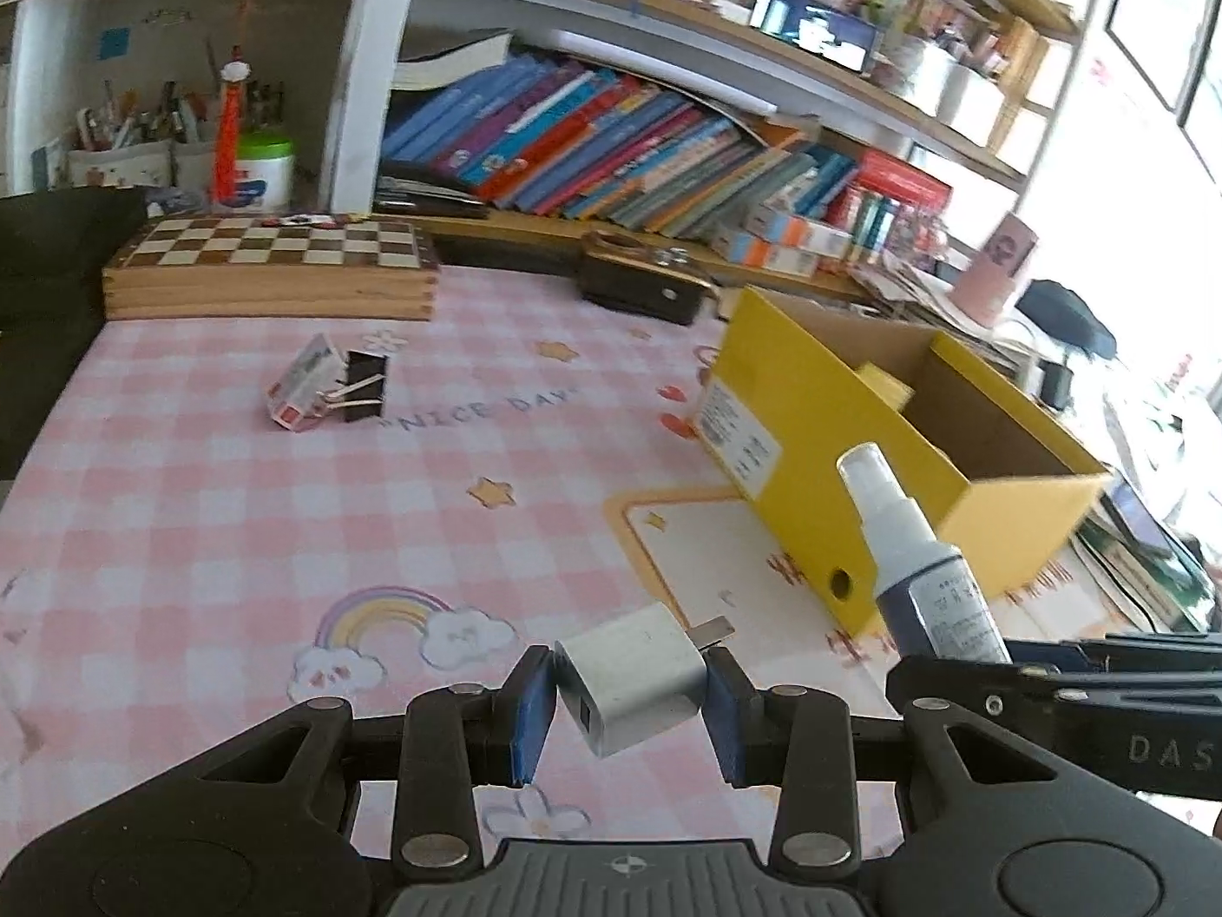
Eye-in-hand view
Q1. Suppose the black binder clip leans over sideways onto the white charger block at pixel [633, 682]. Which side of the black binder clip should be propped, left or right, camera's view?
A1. right

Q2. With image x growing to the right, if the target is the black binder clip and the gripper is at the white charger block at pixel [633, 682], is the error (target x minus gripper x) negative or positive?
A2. negative

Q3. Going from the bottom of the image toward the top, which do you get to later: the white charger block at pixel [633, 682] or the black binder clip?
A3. the black binder clip

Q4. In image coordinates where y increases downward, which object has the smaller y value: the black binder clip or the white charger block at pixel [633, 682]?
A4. the black binder clip

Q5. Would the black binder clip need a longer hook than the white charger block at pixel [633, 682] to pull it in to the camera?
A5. yes

